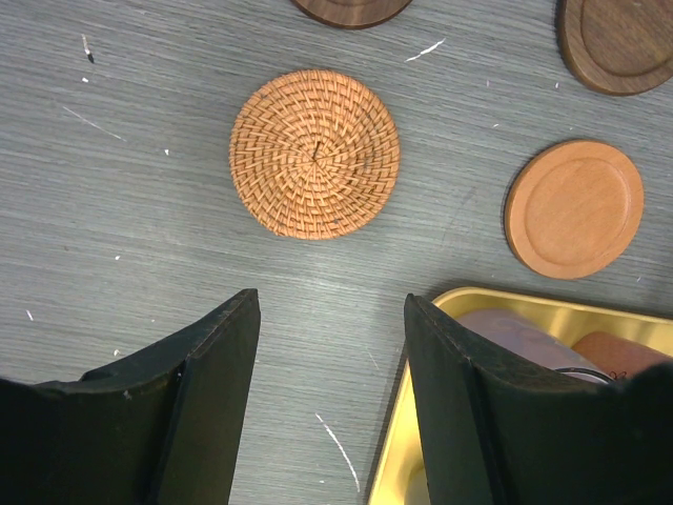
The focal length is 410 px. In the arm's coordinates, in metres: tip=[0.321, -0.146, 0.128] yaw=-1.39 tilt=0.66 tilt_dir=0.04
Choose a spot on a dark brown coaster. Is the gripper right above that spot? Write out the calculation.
Dark brown coaster: pixel (615, 42)
Going straight down, the gripper lands at: (314, 242)
Gap right in the image ~ 0.173 m
Gap up in the image ~ 0.118 m
Image right, in the arm's axes = (cos(yaw), sin(yaw)) = (cos(-1.39), sin(-1.39)) = (0.180, -0.984)
Image up, in the arm's axes = (-sin(yaw), cos(yaw)) = (0.984, 0.180)
Move = gap right * image right + gap up * image up = 0.173 * (0.180, -0.984) + 0.118 * (0.984, 0.180) = (0.147, -0.149) m
New position = tip + move = (0.321, -0.146) + (0.147, -0.149) = (0.468, -0.295) m
Length of the move = sqrt(0.147**2 + (-0.149)**2) = 0.209 m
Lined up (within 0.02 m)? 0.209 >= 0.02, so no
